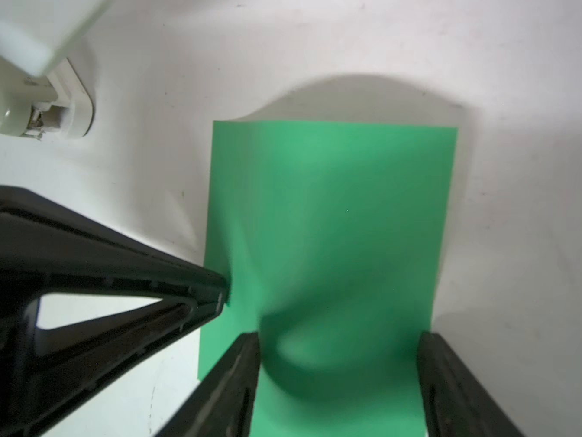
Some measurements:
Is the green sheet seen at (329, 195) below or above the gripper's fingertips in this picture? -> Above.
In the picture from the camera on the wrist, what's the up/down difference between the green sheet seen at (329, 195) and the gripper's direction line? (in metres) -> 0.040 meters up.
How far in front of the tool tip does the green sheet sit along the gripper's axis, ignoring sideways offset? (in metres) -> 0.025 meters.
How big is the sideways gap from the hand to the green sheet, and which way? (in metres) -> 0.002 meters left.
